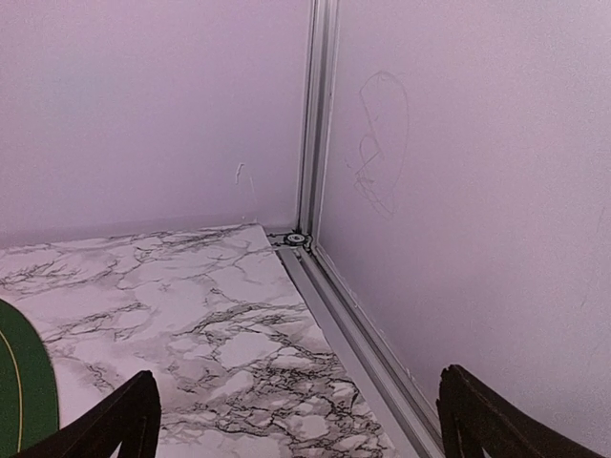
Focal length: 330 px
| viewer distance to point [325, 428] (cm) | 21.4 |
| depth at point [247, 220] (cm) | 53.0 |
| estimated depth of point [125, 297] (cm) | 33.0 |
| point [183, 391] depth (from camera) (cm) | 23.2 |
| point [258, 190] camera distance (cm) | 51.3 |
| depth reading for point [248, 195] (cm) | 51.2 |
